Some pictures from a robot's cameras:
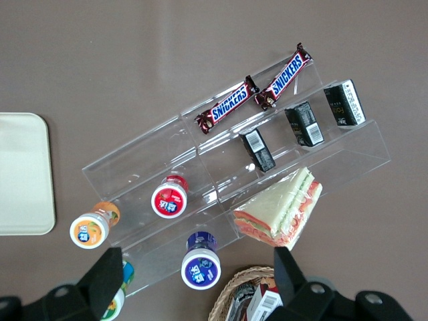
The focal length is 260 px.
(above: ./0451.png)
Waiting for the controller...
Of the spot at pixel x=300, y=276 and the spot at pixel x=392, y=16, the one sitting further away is the spot at pixel x=392, y=16.
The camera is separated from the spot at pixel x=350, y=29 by 0.536 meters.
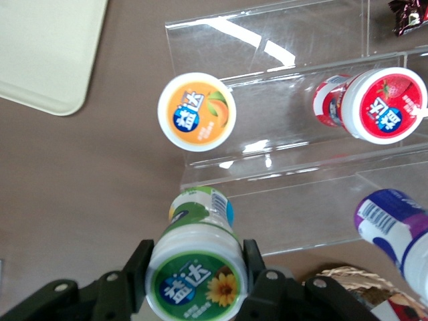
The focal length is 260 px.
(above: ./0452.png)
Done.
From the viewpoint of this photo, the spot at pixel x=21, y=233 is 0.382 meters away.
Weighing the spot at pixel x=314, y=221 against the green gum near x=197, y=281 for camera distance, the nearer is the green gum near x=197, y=281.
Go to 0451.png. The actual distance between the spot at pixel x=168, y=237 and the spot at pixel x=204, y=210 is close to 0.105 meters.
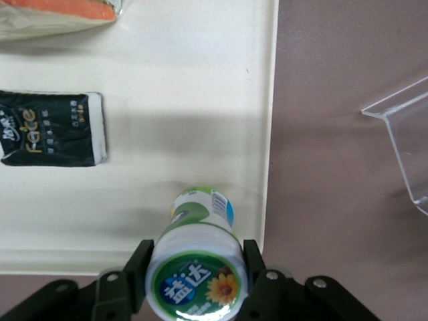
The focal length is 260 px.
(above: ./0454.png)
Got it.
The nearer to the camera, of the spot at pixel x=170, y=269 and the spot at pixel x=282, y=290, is the spot at pixel x=282, y=290.
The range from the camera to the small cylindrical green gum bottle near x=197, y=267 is 0.129 meters.
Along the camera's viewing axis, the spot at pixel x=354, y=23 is 0.188 meters out.
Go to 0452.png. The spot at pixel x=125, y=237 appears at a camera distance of 0.388 meters.
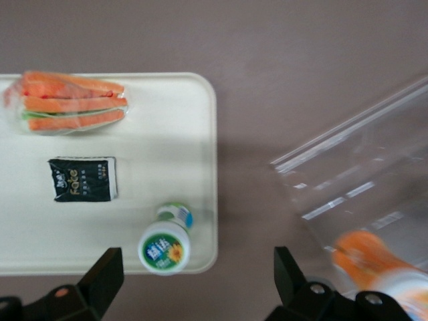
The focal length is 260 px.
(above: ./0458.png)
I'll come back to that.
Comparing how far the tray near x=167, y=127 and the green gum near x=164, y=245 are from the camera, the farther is the tray.
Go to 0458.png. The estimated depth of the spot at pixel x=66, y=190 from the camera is 0.314 meters.
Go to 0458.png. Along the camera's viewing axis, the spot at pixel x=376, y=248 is 0.235 meters out.
